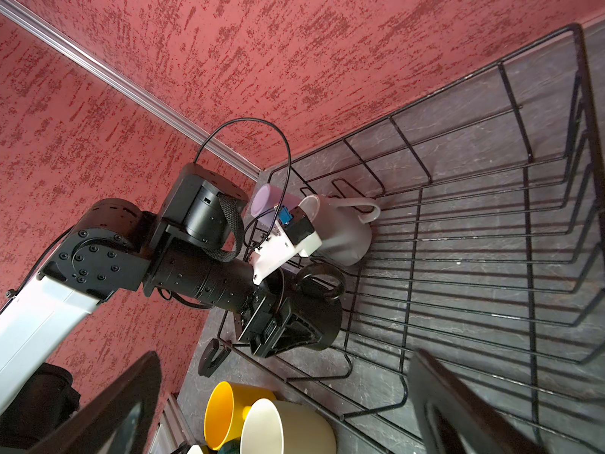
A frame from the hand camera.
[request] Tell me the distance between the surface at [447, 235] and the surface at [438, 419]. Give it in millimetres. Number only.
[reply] 303
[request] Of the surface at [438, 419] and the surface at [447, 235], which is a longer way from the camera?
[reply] surface at [447, 235]
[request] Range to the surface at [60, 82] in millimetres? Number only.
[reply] 600
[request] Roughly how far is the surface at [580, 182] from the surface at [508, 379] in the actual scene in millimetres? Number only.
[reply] 195
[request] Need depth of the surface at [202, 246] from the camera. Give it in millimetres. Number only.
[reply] 244
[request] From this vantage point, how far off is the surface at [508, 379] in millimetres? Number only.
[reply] 239
